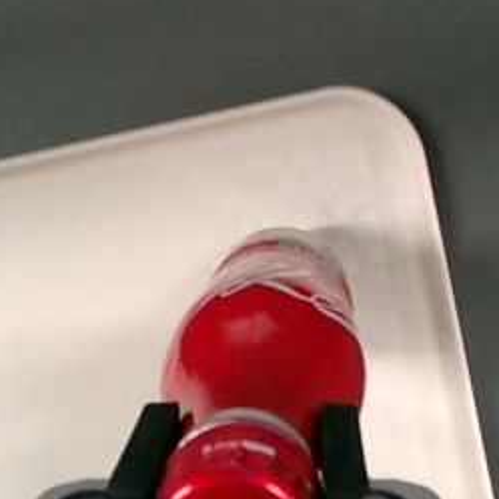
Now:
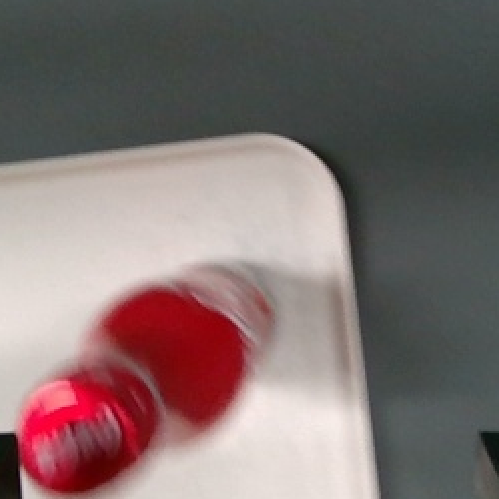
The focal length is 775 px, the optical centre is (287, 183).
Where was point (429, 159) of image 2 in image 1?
out of view
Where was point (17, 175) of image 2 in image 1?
[83, 154]
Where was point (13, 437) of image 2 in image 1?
on the gripper
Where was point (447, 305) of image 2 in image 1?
out of view
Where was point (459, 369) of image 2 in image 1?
out of view
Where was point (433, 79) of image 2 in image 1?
out of view
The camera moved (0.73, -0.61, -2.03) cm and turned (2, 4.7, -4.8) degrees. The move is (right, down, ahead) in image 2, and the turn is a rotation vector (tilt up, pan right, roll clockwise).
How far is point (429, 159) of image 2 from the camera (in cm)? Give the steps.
In image 1: out of view, so can't triangulate
Estimated depth ~ 34.7 cm
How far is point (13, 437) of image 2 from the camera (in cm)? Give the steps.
In image 1: it moves with the camera, so can't triangulate
Estimated depth ~ 13.7 cm
